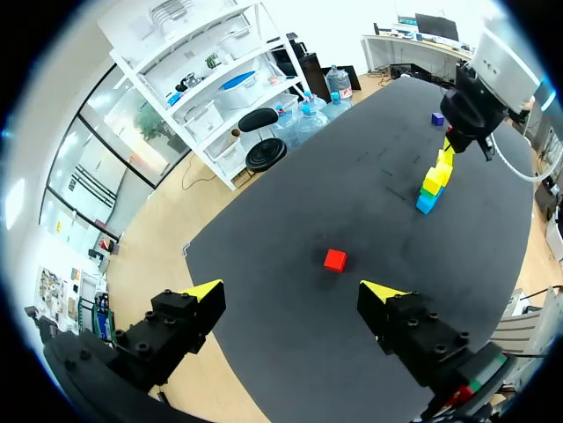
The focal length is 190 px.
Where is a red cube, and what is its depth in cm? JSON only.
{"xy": [334, 259], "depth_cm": 30.1}
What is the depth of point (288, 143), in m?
1.43
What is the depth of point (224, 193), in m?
1.79
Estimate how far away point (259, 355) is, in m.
0.28
